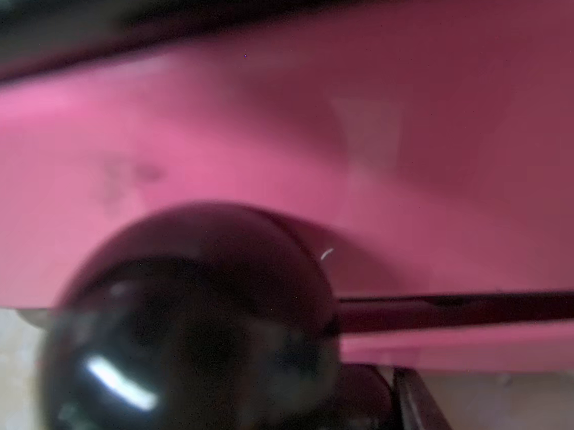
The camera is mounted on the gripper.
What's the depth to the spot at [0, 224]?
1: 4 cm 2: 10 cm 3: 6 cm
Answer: 3
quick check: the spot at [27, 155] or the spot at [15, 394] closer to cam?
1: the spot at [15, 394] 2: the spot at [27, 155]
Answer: 2
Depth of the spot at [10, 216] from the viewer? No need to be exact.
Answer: 6 cm
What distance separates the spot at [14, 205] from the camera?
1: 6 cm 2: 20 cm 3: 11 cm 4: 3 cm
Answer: 1
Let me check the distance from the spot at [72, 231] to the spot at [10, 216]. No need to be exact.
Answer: 1 cm
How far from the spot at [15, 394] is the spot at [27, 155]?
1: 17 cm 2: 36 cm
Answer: 1
